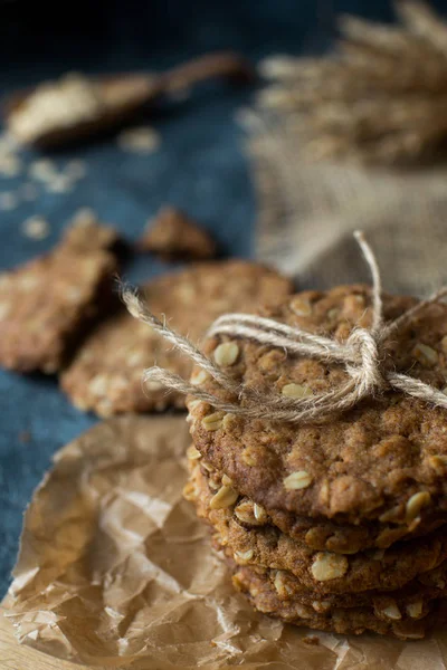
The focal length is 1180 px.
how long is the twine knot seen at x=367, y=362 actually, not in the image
about 1.4 cm
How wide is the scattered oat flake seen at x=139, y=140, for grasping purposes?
about 1.0 cm
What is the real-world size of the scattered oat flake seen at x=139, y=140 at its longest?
about 1.6 cm
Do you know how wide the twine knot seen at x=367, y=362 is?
about 0.8 cm
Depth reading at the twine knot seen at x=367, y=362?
about 24.6 cm
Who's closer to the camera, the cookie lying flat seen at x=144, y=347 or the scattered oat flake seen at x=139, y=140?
the cookie lying flat
